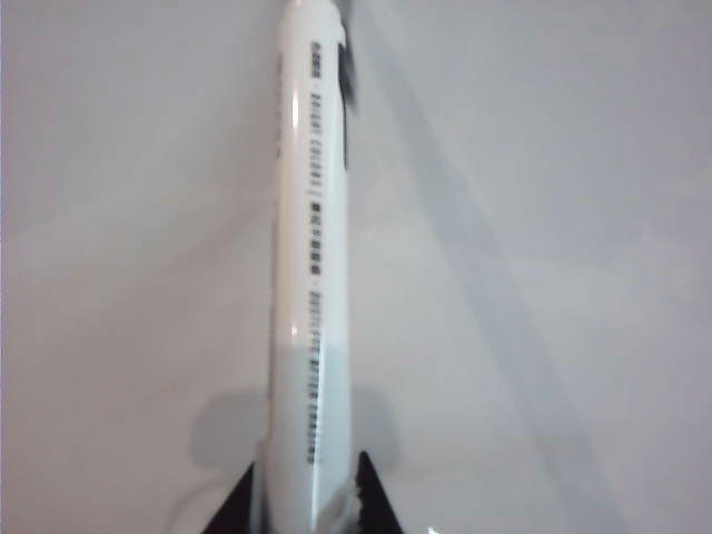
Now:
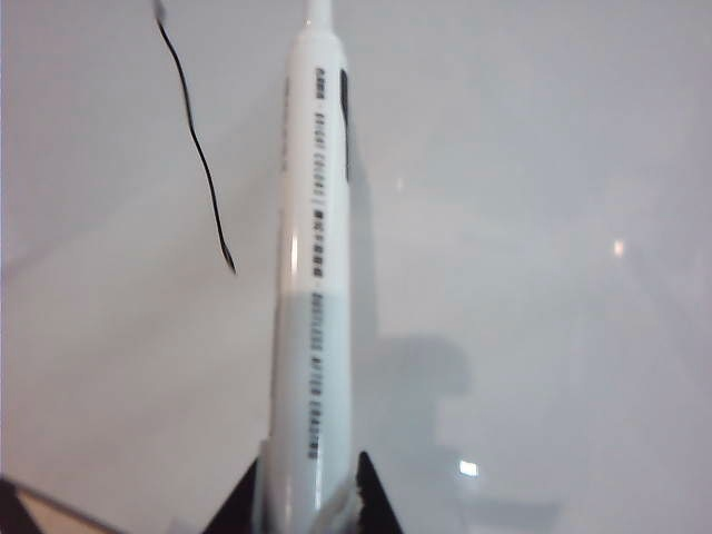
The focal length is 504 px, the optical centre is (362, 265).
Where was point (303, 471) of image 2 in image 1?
moved
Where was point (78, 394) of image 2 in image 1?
out of view
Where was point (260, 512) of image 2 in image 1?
on the gripper
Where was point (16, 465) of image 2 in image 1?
out of view
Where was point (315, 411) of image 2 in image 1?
moved
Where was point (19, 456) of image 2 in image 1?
out of view
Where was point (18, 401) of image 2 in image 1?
out of view
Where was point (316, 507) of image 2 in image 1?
moved
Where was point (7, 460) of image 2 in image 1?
out of view
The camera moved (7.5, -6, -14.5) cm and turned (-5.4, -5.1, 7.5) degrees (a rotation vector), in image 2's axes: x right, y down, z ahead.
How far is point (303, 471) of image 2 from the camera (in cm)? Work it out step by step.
In image 1: it moved, so can't triangulate
Depth ≈ 8.8 cm
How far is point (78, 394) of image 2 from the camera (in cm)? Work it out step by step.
In image 1: out of view, so can't triangulate
Depth ≈ 49.5 cm
